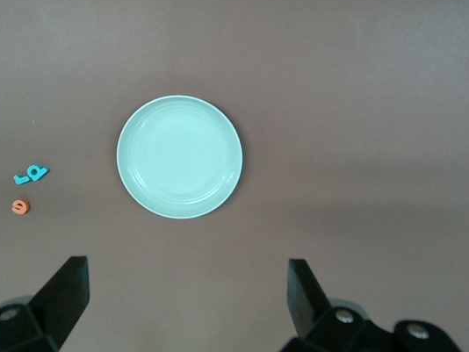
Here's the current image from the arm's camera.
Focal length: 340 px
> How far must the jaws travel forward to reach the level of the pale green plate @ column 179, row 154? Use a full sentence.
In the pointing direction, the distance still to close between the jaws and the pale green plate @ column 179, row 154 is 15.4 in.
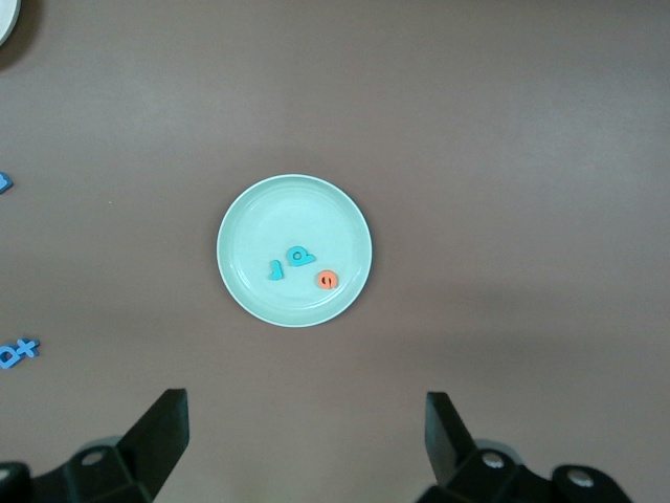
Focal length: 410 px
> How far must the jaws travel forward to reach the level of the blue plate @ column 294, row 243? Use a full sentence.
In the pointing direction, the distance still to close between the jaws and the blue plate @ column 294, row 243 is 14.9 in.
